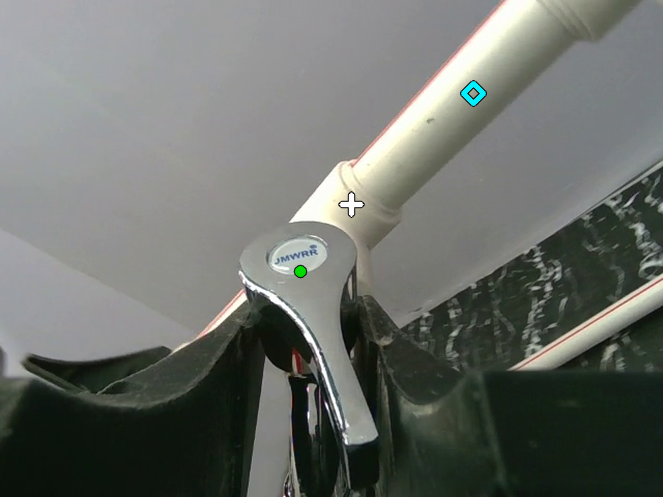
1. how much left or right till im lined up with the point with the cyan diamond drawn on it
Right by 2 in
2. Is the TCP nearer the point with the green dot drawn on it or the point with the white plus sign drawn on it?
The point with the green dot drawn on it
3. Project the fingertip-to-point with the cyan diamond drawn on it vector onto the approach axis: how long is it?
2 in
